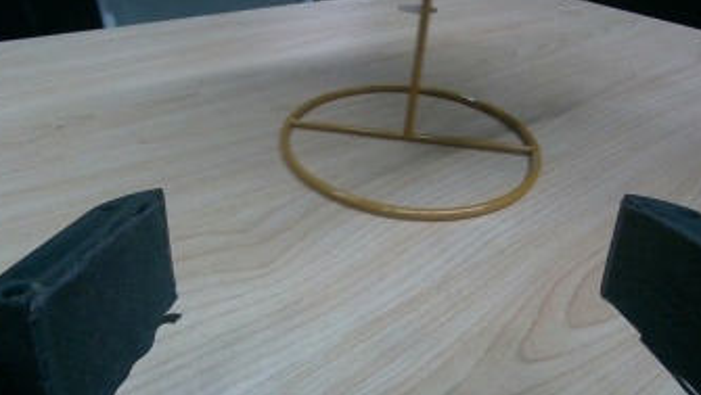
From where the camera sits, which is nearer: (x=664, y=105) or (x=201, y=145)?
(x=201, y=145)

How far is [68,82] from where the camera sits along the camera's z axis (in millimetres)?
344

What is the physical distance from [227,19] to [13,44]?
20.0 cm

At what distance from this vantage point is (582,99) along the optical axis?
1.171ft

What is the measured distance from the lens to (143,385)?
0.151 m

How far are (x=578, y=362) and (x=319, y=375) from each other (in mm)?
94

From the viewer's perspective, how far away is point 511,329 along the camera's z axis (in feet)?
0.576

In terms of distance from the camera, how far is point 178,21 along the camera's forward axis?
0.479m

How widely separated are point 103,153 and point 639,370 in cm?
28.4

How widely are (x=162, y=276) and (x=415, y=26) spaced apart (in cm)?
47.7

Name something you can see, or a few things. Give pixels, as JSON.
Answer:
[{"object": "gold ring", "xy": [415, 214]}]

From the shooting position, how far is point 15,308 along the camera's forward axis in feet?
0.174

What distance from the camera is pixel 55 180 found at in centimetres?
24.1

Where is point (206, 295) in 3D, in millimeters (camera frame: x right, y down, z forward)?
(-58, 40, 183)

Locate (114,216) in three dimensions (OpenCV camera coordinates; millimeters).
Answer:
(-39, 3, 74)

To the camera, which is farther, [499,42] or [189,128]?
[499,42]

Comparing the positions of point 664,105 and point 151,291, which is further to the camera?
point 664,105

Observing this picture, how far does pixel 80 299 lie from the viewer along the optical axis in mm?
62
